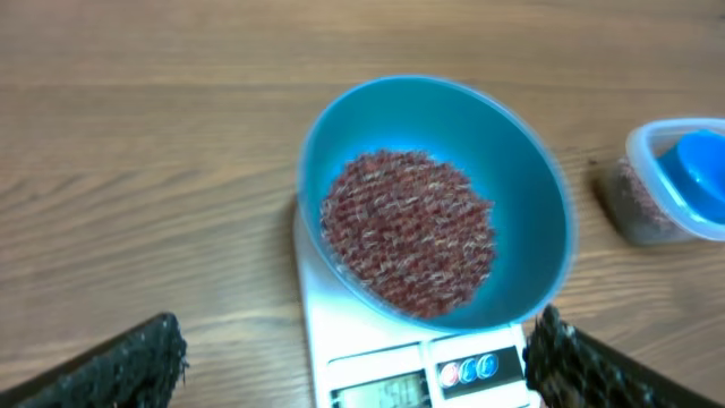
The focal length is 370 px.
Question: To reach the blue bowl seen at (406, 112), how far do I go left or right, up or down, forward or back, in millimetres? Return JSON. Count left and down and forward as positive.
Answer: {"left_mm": -30, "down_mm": -16, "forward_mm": 194}

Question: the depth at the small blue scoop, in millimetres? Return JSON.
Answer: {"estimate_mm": 329}

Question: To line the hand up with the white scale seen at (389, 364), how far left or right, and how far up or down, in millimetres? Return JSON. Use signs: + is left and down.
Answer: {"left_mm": -17, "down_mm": 129}

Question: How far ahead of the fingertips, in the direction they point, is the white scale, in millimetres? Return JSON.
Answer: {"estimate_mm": 100}

